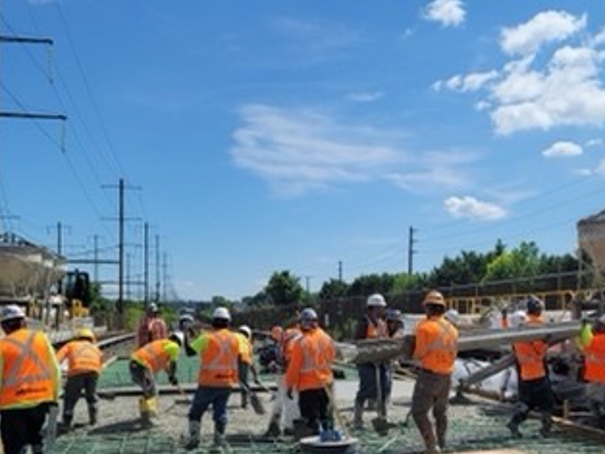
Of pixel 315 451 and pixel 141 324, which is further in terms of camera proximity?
pixel 141 324

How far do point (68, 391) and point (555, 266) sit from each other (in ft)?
112

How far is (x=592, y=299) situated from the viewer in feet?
49.6

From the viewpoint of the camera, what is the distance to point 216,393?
30.2ft

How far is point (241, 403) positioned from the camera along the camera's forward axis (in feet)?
44.5

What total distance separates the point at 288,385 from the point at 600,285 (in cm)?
884

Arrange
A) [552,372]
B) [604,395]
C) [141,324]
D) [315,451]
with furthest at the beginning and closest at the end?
[141,324] > [552,372] > [604,395] > [315,451]

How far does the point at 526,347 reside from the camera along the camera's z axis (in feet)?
31.3

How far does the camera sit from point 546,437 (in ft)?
30.3

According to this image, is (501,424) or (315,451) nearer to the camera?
(315,451)

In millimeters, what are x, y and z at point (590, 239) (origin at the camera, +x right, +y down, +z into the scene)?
(5208, 231, 15166)

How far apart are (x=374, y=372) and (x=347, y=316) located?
26.6 metres

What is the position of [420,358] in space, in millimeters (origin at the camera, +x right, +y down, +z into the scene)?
(1120, 1248, 7920)

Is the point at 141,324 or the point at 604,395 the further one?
the point at 141,324

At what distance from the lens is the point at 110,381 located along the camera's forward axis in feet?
58.2

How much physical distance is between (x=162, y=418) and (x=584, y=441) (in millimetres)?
5862

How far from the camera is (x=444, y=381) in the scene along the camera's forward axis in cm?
791

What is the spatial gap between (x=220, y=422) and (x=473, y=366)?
7748 millimetres

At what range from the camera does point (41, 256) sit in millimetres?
21584

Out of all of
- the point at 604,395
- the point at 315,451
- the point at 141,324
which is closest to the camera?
the point at 315,451

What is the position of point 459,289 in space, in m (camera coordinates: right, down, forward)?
(6.23, 2.49, 33.36)

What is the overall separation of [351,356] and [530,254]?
40776 millimetres

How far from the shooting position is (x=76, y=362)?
10667mm
